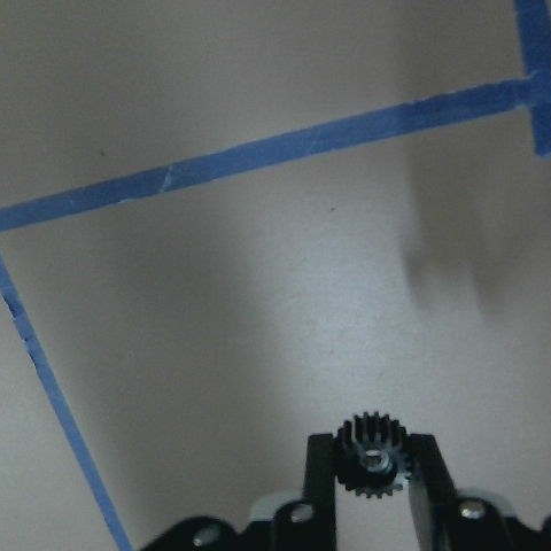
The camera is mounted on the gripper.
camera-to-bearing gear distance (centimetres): 14
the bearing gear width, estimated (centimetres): 2
